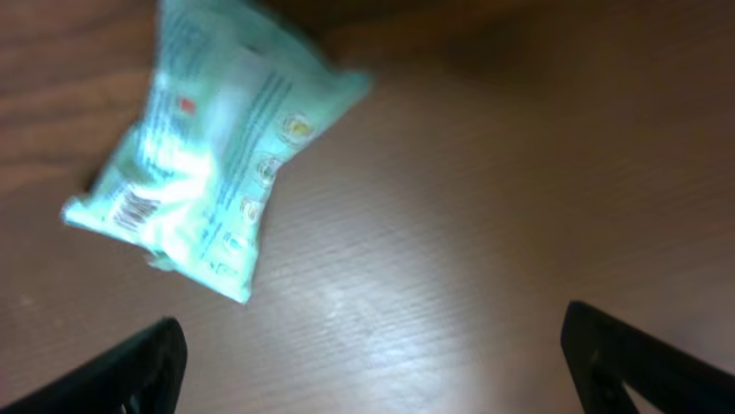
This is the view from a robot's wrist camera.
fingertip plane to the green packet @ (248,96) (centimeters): 6.5
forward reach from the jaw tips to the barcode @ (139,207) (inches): 2.8
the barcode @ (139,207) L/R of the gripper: left
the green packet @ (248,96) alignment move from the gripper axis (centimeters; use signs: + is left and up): +4.2, +5.1
